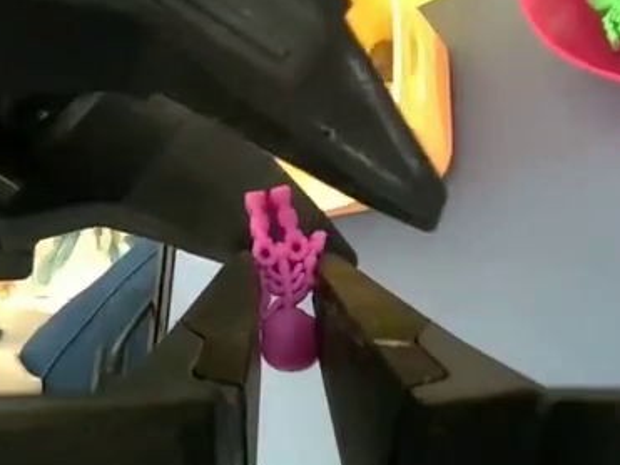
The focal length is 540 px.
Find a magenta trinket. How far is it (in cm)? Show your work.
Location: (284, 260)
Edges: (282, 185), (303, 368)
Apparent size = sqrt((303 - 282)^2 + (368 - 185)^2) = 184 px
True size ≈ 3.5 cm
Depth = focal length * true size / apparent size = 540 * 3.5 / 184 = 10.3 cm
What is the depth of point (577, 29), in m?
0.194
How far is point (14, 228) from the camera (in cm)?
12.2
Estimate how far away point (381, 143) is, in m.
0.083
